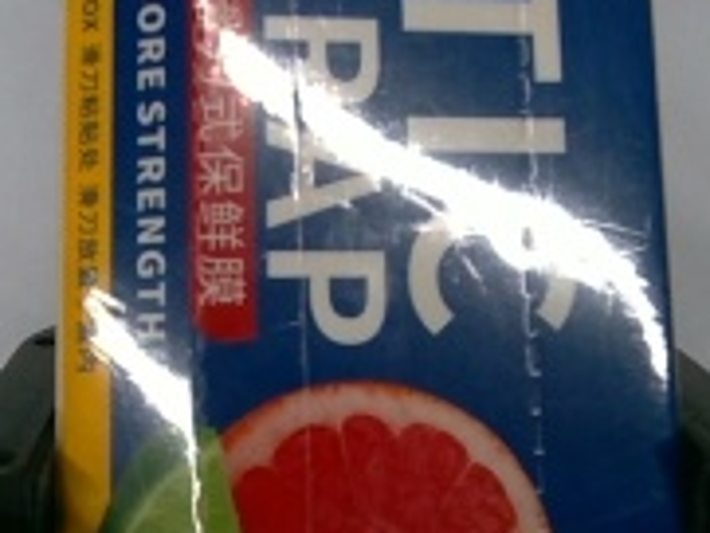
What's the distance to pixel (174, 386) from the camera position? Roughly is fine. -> 2 inches
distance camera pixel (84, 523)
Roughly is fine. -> 2 inches
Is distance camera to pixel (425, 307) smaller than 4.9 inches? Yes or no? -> yes
